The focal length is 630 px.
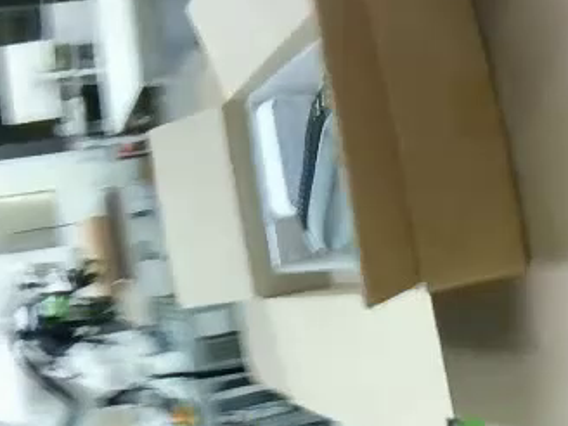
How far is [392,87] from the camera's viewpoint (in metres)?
0.42

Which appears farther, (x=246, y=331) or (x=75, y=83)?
(x=75, y=83)

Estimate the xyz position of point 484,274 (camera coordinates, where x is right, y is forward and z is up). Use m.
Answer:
(0.145, 0.436, -0.043)

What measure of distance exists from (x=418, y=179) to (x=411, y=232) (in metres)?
0.04

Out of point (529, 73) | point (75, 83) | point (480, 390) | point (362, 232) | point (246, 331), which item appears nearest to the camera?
point (362, 232)

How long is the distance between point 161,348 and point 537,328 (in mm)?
2107

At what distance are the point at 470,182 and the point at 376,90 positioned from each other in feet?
0.33

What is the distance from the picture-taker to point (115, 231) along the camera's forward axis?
89.22 inches

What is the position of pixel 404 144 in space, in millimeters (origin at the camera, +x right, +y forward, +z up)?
(82, 421, 47)

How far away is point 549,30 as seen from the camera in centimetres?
40.5

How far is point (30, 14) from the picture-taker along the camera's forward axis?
530.4cm

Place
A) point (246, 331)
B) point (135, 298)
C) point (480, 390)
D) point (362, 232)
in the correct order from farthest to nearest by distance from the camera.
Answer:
point (135, 298) → point (246, 331) → point (480, 390) → point (362, 232)

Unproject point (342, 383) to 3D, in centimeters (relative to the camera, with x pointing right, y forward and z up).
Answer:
(5.6, 57.2, -15.9)

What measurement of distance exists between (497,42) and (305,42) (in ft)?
0.65

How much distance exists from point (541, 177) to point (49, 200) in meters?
5.48

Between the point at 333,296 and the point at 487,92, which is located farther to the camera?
the point at 333,296

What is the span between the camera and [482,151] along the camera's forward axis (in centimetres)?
45.1

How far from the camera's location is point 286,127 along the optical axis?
27.08 inches

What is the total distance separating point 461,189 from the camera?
0.44m

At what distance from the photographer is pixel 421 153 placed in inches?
16.79

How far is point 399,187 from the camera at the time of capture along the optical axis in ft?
1.34

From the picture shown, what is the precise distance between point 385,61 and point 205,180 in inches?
15.51

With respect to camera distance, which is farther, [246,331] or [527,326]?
[246,331]
